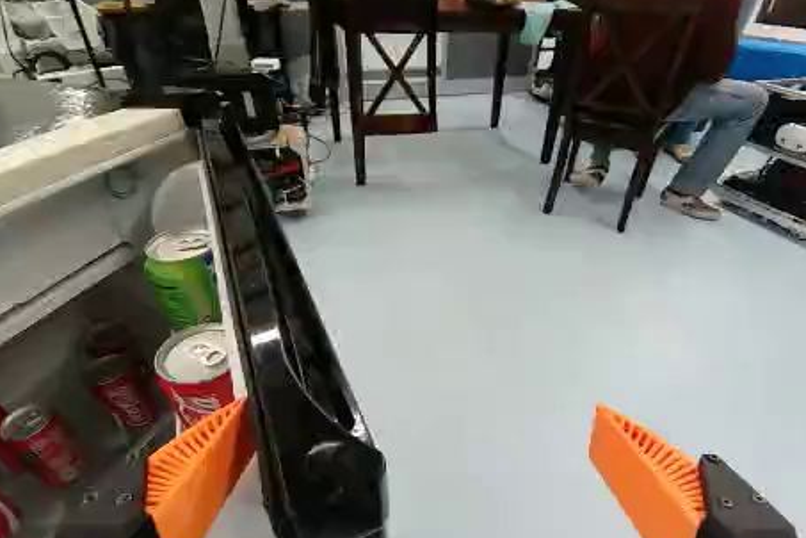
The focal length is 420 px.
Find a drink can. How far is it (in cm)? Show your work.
Position in the image: (32, 430)
Endpoints: (13, 410), (75, 476)
Span in pixels = sqrt((75 - 13)^2 + (476 - 410)^2) = 91 px
Real span ≈ 10.8 cm
Depth = focal length * real span / span in pixels = 420 * 10.8 / 91 = 49.8 cm
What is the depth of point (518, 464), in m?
1.016
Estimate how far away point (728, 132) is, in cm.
177.8
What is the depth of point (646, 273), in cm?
168.3
